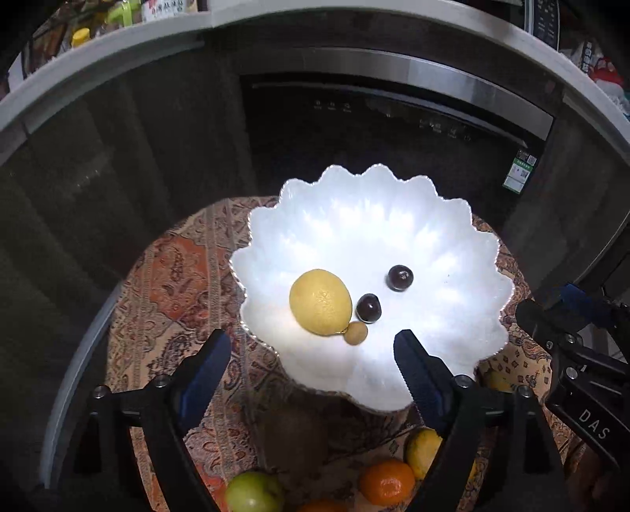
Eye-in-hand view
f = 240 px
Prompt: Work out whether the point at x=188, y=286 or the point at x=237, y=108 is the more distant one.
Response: the point at x=237, y=108

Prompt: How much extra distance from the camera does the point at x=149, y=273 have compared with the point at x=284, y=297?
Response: around 5.1cm

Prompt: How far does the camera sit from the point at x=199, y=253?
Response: around 30.9cm

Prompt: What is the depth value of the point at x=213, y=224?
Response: around 34.1cm

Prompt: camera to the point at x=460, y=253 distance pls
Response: around 25.6cm

